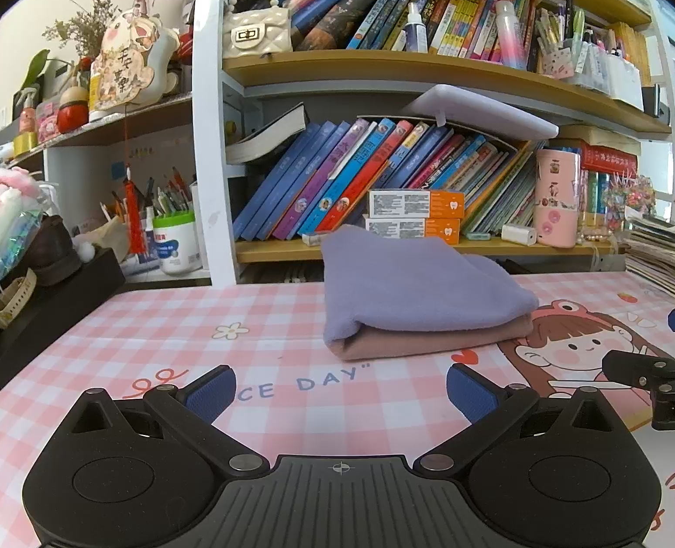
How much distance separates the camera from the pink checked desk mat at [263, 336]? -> Approximately 31.9 cm
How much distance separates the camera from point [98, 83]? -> Approximately 36.6 cm
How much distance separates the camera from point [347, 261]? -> Approximately 34.5 cm
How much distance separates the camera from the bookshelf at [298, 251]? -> Approximately 47.7 cm
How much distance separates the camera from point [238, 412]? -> Approximately 21.1 cm
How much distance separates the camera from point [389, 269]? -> Approximately 32.9 cm
